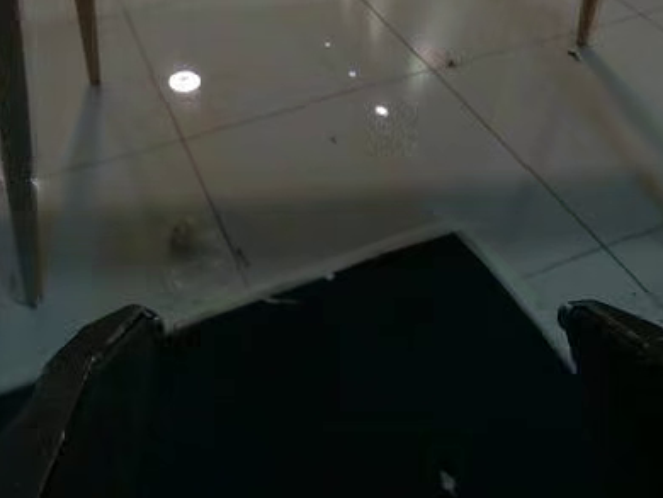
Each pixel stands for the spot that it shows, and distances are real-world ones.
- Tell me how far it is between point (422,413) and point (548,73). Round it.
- The distance is about 84 centimeters.
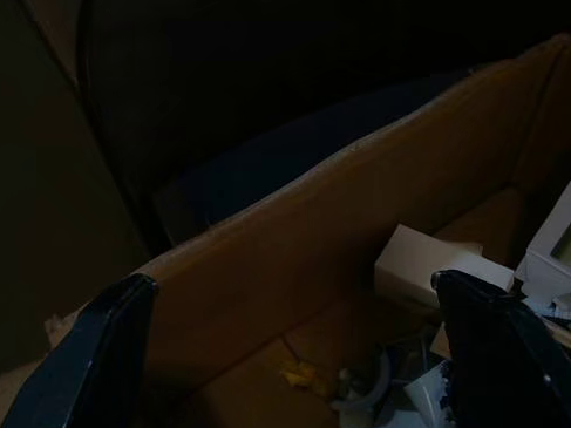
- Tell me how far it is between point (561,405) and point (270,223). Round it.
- The distance is about 25 centimeters.
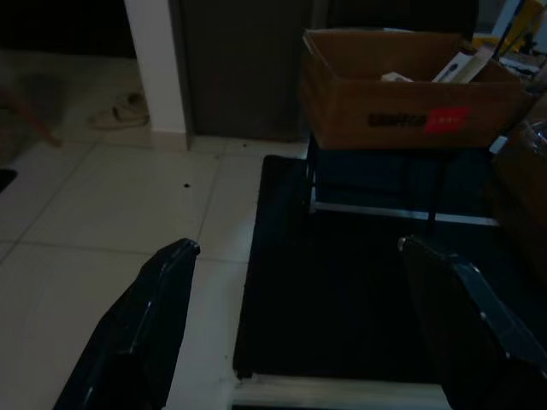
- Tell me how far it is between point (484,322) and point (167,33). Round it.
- The distance is about 125 centimeters.
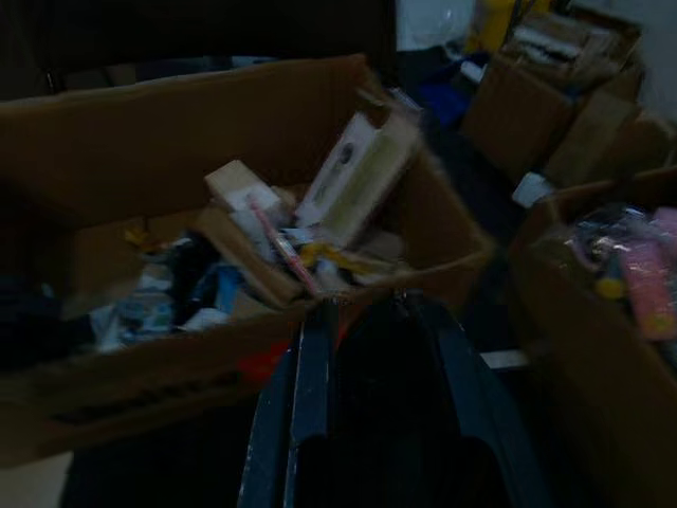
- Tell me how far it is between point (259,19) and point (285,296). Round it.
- The distance is about 33 centimeters.
